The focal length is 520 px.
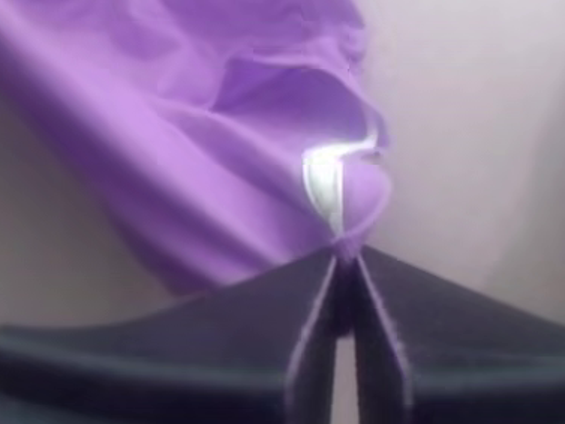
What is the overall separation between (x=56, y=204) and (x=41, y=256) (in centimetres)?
4.4

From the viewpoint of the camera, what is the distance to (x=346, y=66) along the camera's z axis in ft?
0.938

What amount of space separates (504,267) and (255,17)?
0.681 feet

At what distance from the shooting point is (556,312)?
0.254 m

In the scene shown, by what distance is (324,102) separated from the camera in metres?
0.281

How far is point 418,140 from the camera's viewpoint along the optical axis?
0.281 m

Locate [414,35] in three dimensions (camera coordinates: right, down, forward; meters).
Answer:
(0.077, -0.103, 0.283)

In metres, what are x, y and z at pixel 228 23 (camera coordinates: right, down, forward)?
(-0.035, -0.115, 0.303)

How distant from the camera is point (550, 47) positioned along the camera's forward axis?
0.256 metres

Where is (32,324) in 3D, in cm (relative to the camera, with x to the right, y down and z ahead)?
(-20.2, 9.6, 37.5)

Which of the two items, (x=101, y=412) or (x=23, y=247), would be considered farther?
(x=23, y=247)

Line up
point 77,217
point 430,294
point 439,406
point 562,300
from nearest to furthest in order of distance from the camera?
1. point 439,406
2. point 430,294
3. point 562,300
4. point 77,217

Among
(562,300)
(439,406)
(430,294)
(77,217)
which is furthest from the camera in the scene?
(77,217)

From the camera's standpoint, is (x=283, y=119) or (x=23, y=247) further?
(x=23, y=247)

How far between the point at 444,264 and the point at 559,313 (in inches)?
2.86

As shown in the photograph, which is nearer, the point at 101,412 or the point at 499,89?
the point at 101,412

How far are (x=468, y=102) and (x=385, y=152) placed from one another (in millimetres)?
55

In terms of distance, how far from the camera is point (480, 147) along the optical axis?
0.270 m

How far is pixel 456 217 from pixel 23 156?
32.9 cm

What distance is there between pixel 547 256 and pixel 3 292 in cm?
40.3

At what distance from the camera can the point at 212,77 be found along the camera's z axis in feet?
0.988

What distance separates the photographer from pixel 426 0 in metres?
0.281

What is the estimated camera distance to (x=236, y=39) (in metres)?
0.301
